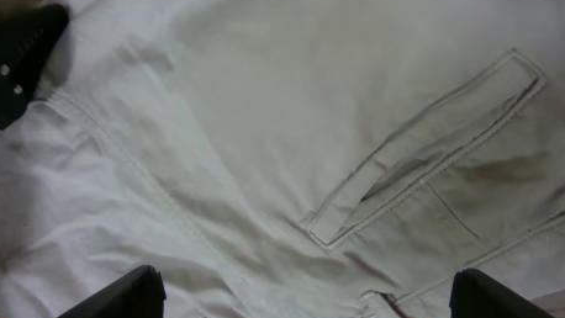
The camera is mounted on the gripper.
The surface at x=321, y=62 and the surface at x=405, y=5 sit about two inches from each other.
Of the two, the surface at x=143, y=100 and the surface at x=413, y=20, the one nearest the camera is the surface at x=413, y=20.
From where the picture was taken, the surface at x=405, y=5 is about eight inches away.
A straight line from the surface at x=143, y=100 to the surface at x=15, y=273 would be eleven inches long.
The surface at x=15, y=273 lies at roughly seventeen inches from the camera.
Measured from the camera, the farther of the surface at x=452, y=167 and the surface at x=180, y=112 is the surface at x=180, y=112.
